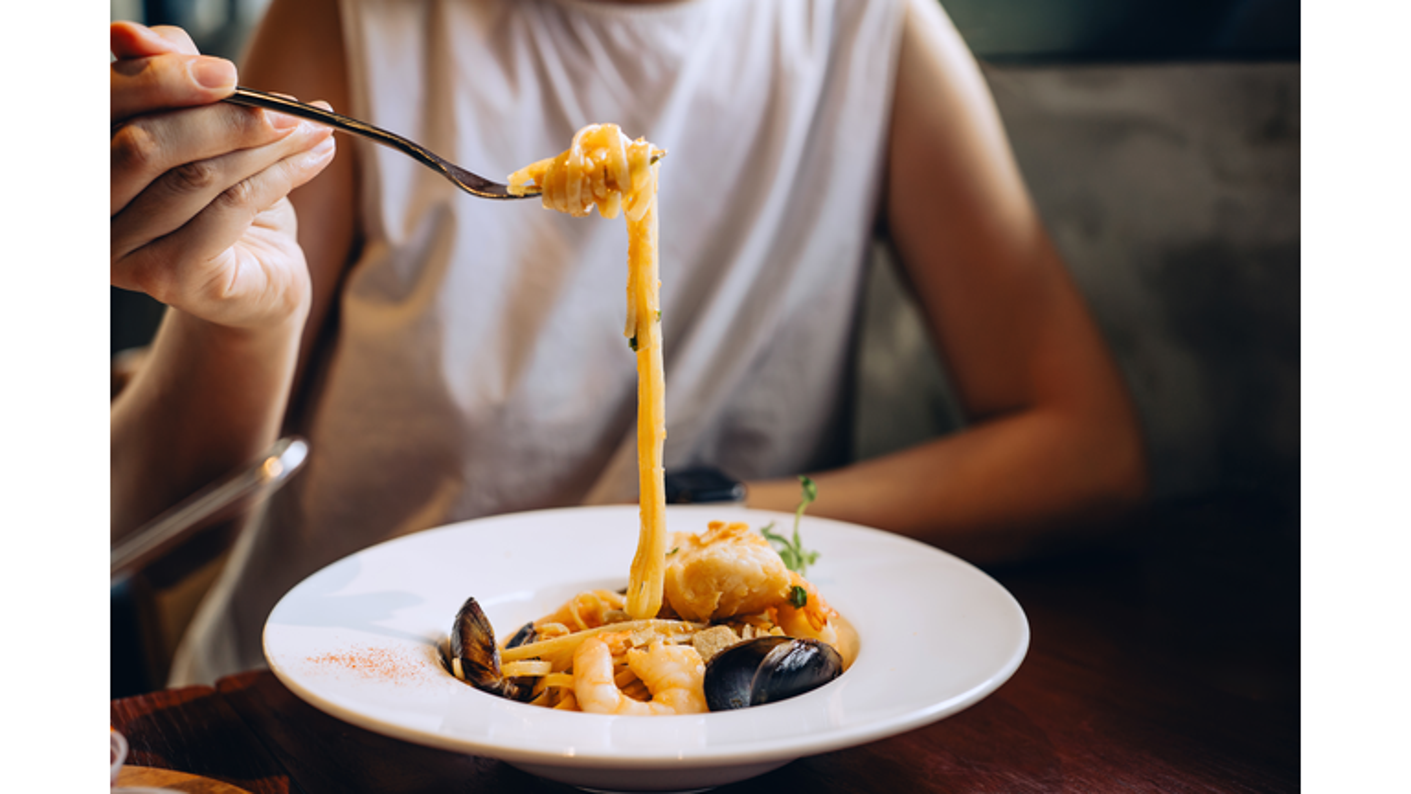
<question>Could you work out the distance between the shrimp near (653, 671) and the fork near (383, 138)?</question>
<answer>About 22.0 cm</answer>
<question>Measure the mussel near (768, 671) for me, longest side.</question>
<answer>About 4.8 cm</answer>
